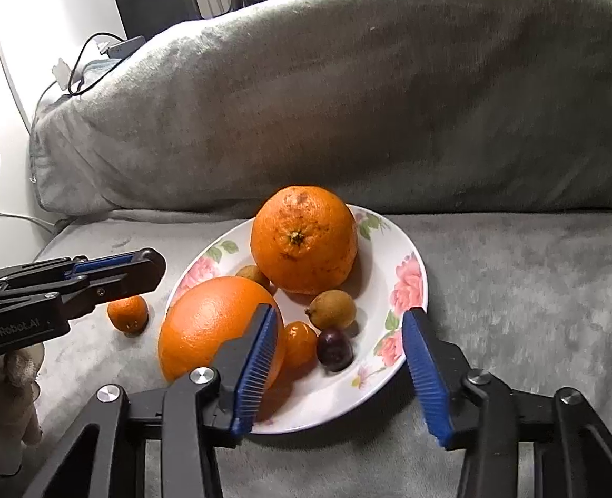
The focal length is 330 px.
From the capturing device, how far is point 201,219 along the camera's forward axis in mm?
354

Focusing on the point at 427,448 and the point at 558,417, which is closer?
the point at 558,417

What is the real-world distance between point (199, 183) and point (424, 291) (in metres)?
0.242

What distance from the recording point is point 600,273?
15.8cm

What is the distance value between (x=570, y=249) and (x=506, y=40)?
0.518ft

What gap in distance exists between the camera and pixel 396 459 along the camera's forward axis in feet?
0.438

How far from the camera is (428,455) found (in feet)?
0.426

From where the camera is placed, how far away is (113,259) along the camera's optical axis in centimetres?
17.6

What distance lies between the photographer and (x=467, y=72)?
17.4 centimetres

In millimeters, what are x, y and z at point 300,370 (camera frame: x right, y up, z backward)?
(-4, -73, -187)

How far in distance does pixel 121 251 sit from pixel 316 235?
281mm

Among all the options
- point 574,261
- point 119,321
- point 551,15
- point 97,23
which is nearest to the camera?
point 551,15

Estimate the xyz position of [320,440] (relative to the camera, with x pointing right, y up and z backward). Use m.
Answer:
(0.006, -0.103, -0.153)

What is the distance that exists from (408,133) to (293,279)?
135mm

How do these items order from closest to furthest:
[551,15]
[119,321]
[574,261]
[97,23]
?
[551,15]
[574,261]
[119,321]
[97,23]

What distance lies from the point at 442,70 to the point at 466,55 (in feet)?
0.068

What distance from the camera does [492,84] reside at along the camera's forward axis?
172 millimetres

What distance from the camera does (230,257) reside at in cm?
25.8

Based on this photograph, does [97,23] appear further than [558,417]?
Yes

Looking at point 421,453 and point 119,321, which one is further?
point 119,321

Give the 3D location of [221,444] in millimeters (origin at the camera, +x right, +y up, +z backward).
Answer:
(-21, -46, -65)

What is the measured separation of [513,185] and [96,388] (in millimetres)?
382

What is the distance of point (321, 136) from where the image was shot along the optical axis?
0.240 metres
